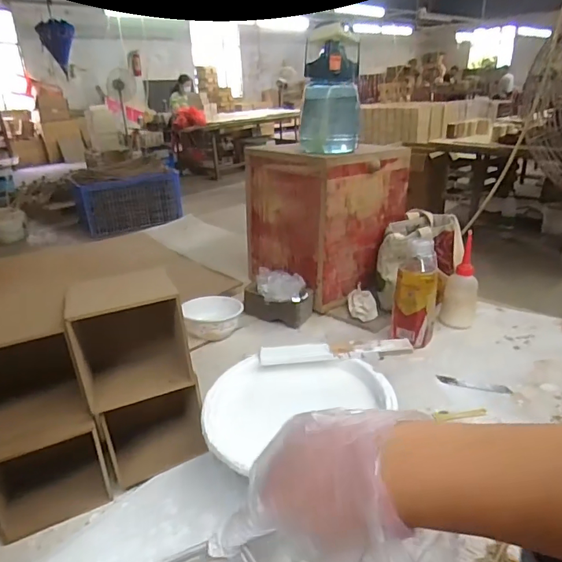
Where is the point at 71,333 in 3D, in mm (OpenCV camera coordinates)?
(-206, 52, 439)

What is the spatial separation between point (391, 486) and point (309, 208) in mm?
652

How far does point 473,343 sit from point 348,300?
24.4cm

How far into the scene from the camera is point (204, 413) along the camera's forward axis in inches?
20.24

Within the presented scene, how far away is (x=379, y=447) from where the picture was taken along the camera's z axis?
9.86 inches

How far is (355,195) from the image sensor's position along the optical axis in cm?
86.2

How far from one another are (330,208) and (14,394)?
0.57 m

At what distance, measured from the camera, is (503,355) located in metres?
0.76

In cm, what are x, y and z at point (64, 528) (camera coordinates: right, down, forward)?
(-23.5, 26.8, 48.3)

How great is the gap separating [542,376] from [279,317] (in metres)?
0.45

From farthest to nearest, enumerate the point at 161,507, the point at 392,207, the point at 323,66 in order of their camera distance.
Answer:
the point at 392,207, the point at 323,66, the point at 161,507

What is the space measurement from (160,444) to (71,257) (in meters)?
0.80

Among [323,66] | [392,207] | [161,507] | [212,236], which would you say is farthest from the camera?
[212,236]

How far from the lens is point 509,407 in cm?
62.9

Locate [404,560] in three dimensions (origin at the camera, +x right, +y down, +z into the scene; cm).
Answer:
(6.7, 15.1, 24.0)

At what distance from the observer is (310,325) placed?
87.4cm

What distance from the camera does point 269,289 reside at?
846mm

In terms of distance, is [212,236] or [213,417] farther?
[212,236]

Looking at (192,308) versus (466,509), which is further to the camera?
(192,308)

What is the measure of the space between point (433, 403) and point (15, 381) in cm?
54.5

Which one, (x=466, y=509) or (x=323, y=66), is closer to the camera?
(x=466, y=509)

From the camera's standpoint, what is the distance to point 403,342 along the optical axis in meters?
0.61

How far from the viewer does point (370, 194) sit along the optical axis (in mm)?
892
